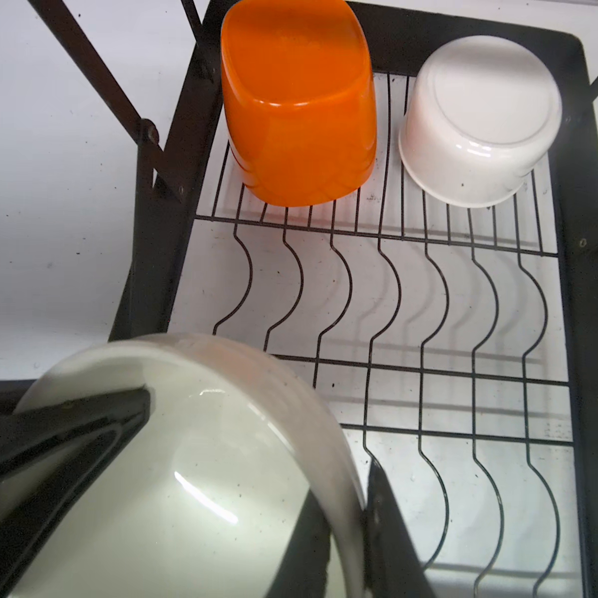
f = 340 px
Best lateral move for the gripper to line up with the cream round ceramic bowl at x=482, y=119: right.
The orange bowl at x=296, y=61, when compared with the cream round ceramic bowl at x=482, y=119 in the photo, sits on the left.
